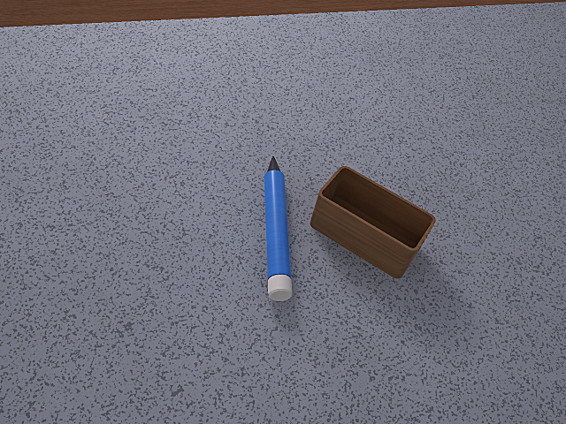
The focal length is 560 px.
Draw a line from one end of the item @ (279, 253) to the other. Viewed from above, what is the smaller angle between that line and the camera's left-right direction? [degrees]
87 degrees
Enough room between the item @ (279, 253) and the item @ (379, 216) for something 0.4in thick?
yes
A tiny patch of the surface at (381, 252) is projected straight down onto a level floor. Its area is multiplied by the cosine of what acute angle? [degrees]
90 degrees
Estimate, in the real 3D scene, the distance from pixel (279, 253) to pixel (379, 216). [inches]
3.3in
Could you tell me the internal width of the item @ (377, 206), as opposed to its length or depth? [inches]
1.3in
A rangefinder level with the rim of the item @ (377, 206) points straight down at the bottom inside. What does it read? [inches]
1.2in
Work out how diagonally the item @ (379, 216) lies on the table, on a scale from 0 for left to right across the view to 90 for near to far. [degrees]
34 degrees
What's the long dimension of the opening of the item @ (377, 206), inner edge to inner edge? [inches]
2.7in
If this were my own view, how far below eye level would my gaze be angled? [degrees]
51 degrees
